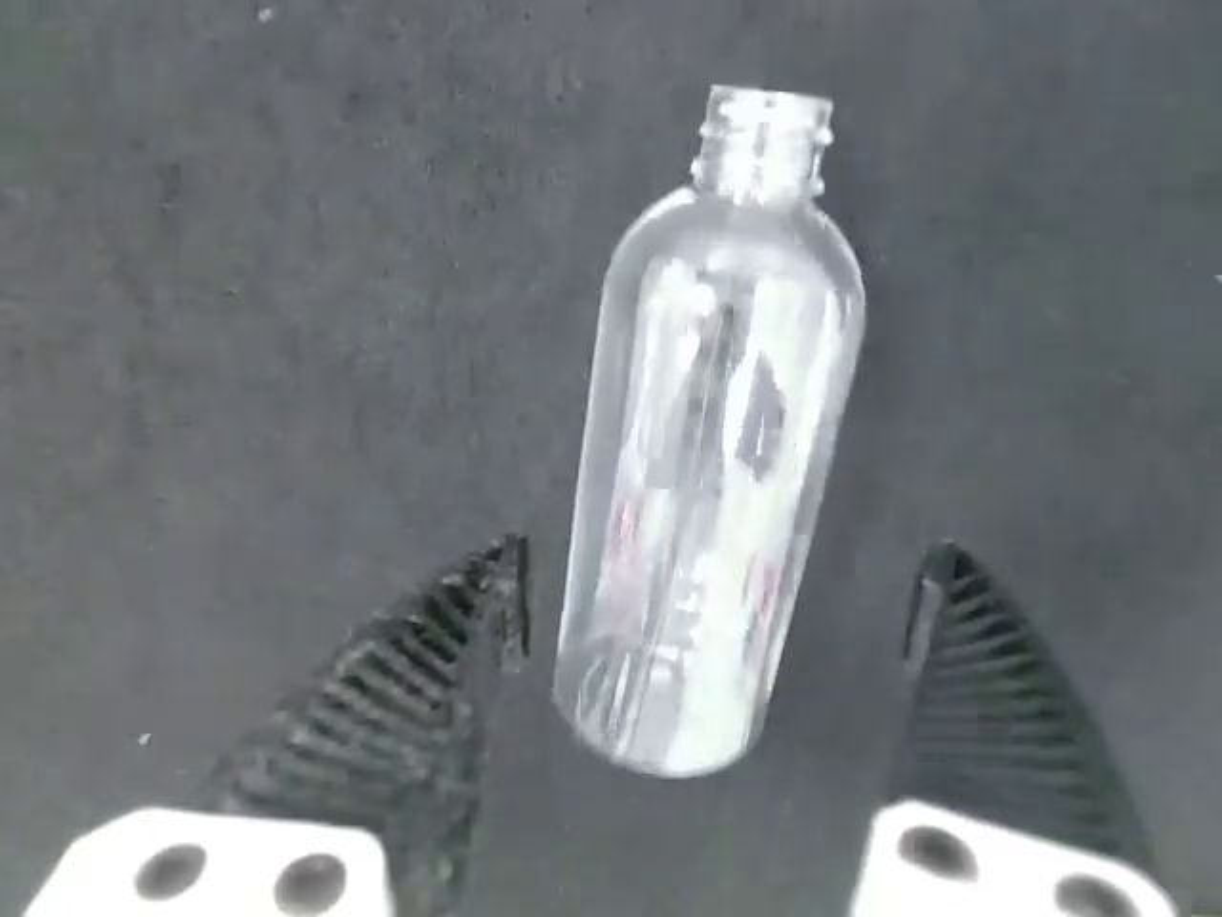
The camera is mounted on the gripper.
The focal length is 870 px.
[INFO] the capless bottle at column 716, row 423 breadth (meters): 0.04
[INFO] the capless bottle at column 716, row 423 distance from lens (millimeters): 138
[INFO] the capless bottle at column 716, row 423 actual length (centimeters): 12
